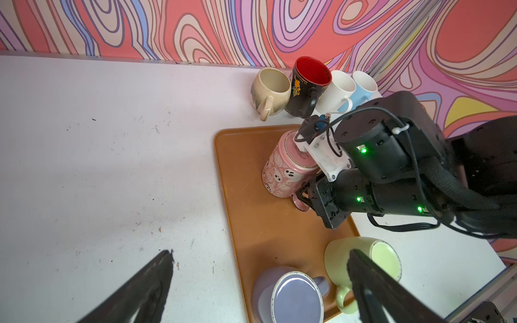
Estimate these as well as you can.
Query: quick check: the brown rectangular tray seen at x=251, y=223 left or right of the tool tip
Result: left
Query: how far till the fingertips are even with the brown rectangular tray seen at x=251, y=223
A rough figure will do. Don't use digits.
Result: twenty centimetres
